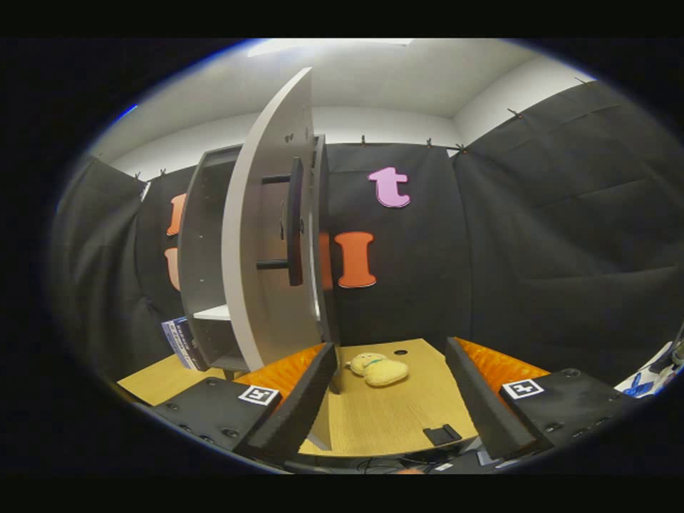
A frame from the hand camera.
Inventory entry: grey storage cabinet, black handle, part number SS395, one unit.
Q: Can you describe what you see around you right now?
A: A tall grey cabinet with its door open stands on a light wooden tabletop, with a yellow plush toy lying beside it. Black fabric covers the walls, and colourful letter shapes are fixed to it. My two gripper fingers, with orange parts and printed markers, reach in from the bottom.
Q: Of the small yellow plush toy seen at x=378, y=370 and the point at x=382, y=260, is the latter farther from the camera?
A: yep
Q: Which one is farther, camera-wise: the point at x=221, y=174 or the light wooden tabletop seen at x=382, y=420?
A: the point at x=221, y=174
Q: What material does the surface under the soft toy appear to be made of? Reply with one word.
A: Wood
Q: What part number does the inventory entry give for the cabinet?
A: SS395
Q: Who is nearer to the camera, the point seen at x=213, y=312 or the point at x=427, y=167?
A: the point seen at x=213, y=312
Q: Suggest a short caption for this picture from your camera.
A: Open cabinet beside a yellow plush toy
